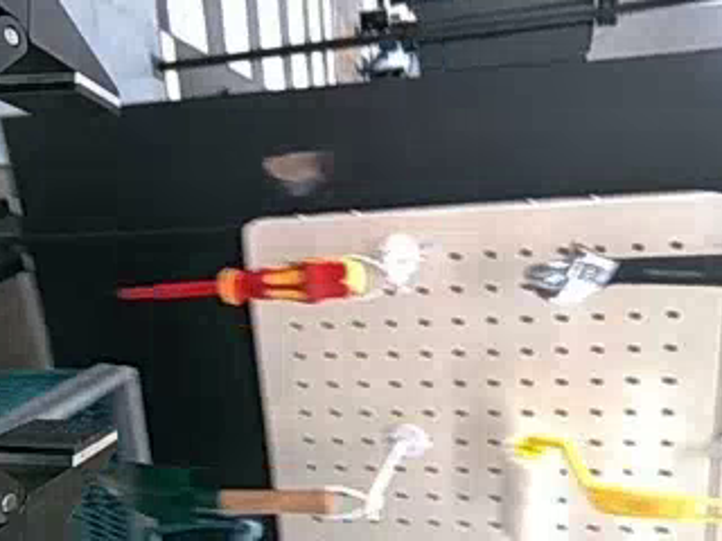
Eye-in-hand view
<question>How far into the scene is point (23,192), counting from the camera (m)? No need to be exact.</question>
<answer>0.49 m</answer>
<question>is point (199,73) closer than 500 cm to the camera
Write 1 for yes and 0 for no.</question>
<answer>1</answer>
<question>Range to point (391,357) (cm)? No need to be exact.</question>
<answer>45 cm</answer>
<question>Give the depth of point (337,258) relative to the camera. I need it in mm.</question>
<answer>430 mm</answer>
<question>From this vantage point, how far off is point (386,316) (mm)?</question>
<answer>441 mm</answer>
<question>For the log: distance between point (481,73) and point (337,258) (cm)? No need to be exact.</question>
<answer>21 cm</answer>
